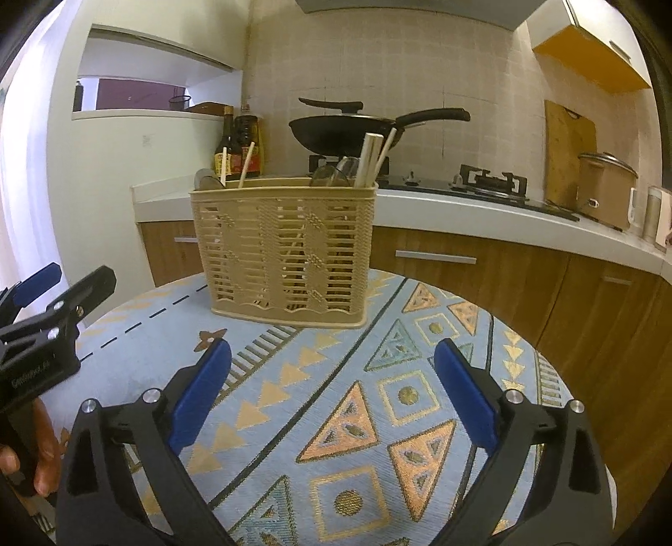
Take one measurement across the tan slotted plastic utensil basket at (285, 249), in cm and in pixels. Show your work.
Actual size: about 16.3 cm
Edge pixels: (272, 322), (284, 178)
Size in the image = sqrt((284 - 272)^2 + (322 - 178)^2) = 144 px
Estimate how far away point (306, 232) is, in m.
0.228
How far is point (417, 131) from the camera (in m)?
0.830
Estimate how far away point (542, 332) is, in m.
0.436
